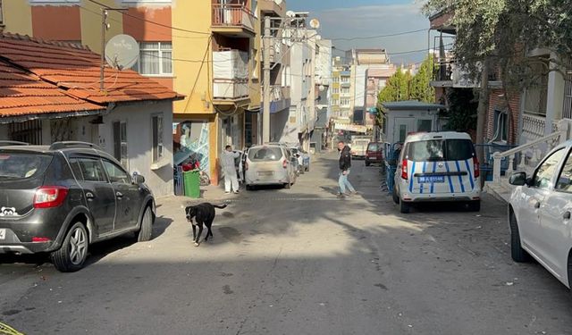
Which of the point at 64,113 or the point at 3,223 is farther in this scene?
the point at 64,113

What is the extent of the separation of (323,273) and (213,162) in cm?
1864

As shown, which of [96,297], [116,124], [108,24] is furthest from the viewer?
[108,24]

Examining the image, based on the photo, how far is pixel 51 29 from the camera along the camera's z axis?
23.7 meters

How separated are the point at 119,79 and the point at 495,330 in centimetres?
1329

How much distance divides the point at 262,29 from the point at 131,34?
12.4 metres

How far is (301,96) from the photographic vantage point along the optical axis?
172 ft

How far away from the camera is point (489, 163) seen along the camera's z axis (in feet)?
67.8

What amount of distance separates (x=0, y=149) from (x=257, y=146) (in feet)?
47.7

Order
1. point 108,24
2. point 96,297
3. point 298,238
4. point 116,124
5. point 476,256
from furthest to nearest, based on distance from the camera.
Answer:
1. point 108,24
2. point 116,124
3. point 298,238
4. point 476,256
5. point 96,297

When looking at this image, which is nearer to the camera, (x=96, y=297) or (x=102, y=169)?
(x=96, y=297)

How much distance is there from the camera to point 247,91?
27906 millimetres

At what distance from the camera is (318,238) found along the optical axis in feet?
33.5

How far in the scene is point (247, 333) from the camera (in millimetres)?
5164

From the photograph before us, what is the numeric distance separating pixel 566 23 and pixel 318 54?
6566 cm

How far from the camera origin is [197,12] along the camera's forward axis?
80.0 ft

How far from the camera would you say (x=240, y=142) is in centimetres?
3272

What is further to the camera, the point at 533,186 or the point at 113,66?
the point at 113,66

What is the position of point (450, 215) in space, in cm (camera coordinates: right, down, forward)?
(363, 107, 1288)

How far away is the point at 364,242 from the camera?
9.66 meters

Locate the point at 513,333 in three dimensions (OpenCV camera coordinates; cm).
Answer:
(203, 148, 518)

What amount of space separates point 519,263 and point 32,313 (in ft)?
19.5

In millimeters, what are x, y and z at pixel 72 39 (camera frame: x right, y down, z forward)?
(-8802, -5277, 24016)
